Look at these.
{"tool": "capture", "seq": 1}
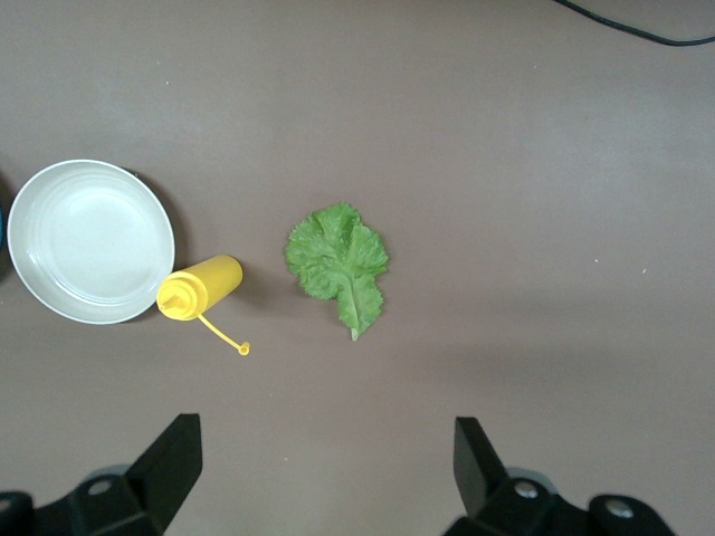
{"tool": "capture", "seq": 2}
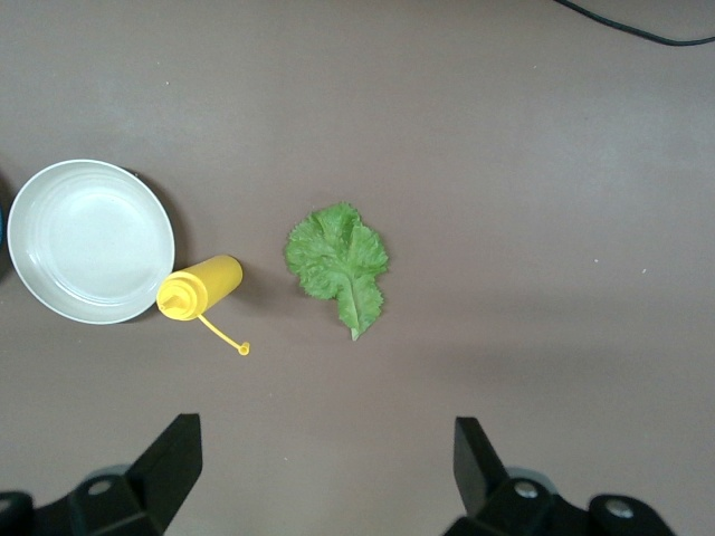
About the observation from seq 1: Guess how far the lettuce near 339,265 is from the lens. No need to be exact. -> Roughly 528 mm.
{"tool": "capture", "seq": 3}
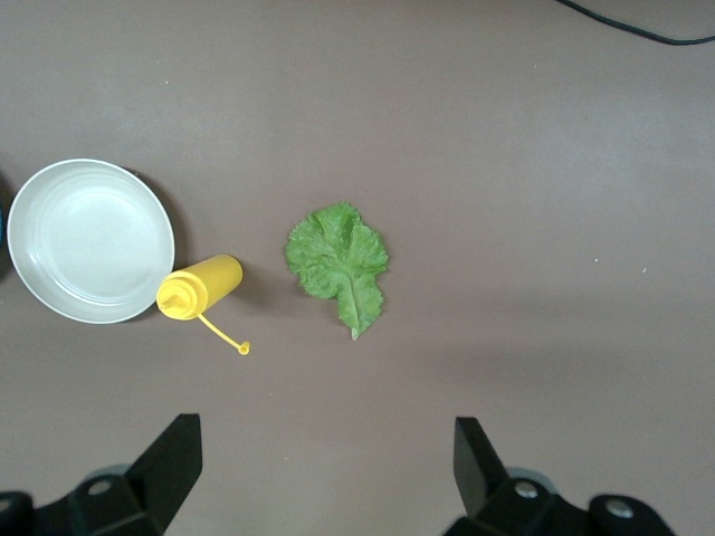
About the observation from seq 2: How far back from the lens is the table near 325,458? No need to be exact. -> Roughly 594 mm.
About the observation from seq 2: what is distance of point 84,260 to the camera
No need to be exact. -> Roughly 539 mm.
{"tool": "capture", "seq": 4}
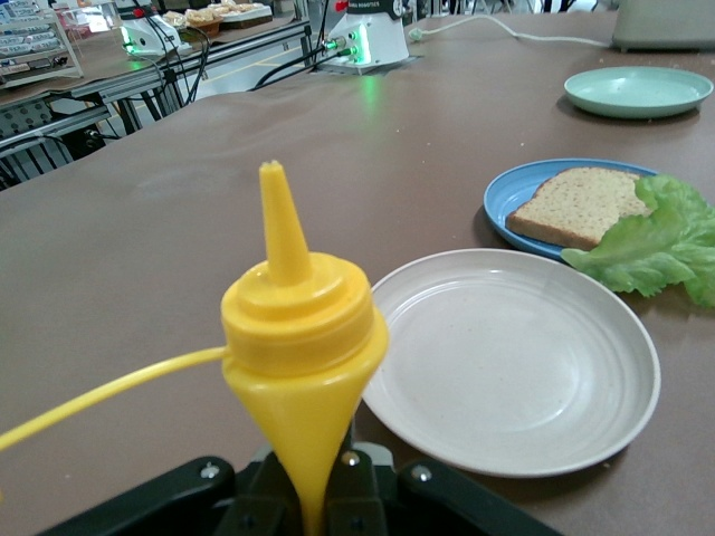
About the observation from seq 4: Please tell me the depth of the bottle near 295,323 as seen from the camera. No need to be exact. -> Roughly 98 mm.
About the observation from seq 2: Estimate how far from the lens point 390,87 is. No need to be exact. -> Roughly 508 mm.
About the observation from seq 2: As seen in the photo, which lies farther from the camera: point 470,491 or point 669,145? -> Point 669,145.
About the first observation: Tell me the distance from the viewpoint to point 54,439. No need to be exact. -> Roughly 587 mm.
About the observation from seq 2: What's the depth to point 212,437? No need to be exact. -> Roughly 588 mm.
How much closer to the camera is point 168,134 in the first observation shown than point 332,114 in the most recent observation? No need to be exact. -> 263 mm.
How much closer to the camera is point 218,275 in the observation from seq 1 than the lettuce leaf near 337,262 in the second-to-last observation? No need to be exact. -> 70 mm.
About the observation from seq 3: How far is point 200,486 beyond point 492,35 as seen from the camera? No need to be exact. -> Roughly 103 mm.
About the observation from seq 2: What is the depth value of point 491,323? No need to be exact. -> Roughly 560 mm.
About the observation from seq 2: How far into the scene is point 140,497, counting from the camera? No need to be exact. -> Roughly 111 mm.
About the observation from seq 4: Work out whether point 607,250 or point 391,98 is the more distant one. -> Point 391,98.
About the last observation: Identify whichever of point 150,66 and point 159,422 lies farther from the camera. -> Point 150,66.
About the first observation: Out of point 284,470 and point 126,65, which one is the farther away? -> Point 284,470.
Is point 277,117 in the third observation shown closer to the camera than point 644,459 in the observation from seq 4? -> No.
